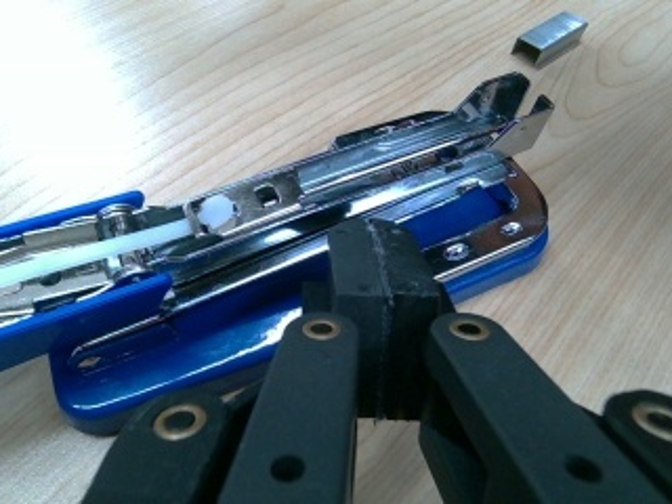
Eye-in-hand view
Report the depth value at the spot at (341, 303). (Unit: mm) Answer in JSON.
Answer: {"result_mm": 66}
Camera distance of the loose staple strip in mm? Answer in JSON.
Answer: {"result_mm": 194}
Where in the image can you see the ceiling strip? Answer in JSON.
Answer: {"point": null}
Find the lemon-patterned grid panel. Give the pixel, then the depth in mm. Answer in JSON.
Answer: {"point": null, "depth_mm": null}
What distance separates the spot at (160, 303) from the camera in mm? Answer in JSON.
Answer: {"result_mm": 91}
